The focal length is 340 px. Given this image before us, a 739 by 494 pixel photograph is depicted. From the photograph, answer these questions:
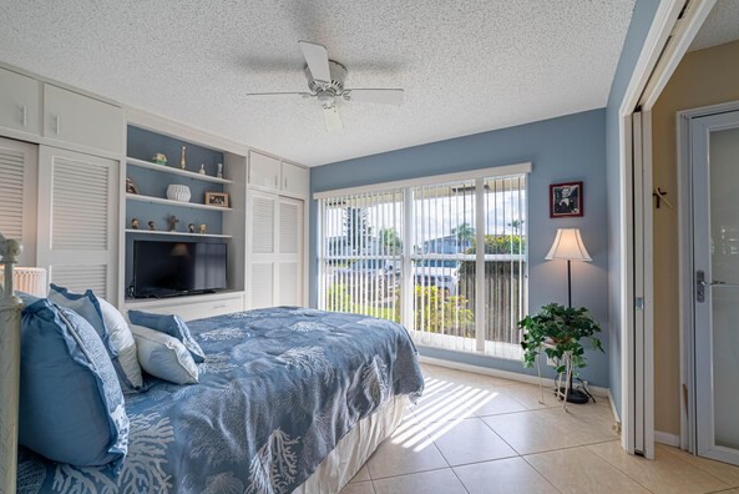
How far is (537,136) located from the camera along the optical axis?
3337 millimetres

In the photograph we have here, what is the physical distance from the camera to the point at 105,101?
113 inches

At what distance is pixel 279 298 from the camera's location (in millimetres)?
4569

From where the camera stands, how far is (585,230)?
3.07 m

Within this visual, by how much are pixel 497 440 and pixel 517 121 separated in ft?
9.24

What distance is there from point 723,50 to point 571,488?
8.91 feet

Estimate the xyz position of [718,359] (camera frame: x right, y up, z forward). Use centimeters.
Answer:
(209, -68, 202)

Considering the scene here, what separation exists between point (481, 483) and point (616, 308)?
5.32 feet

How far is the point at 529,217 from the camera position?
3.36m

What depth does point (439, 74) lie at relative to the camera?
2.48 meters

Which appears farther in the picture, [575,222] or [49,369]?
[575,222]

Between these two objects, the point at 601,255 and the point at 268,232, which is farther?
the point at 268,232

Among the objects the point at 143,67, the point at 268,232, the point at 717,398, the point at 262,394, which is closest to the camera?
the point at 262,394

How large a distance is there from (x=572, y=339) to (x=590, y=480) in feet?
3.39

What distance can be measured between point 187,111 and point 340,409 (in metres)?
2.94

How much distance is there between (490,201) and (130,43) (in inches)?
126

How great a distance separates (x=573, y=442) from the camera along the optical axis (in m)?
2.21

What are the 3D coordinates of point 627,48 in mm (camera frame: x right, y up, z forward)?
(1560, 1201, 2063)

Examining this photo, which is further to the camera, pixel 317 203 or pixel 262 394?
pixel 317 203

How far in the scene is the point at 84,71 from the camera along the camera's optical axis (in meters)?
2.47

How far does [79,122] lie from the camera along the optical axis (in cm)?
274

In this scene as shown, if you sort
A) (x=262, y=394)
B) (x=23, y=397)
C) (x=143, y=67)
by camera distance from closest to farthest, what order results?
(x=23, y=397) < (x=262, y=394) < (x=143, y=67)

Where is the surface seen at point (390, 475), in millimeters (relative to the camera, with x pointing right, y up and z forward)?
(120, -1291, 1904)
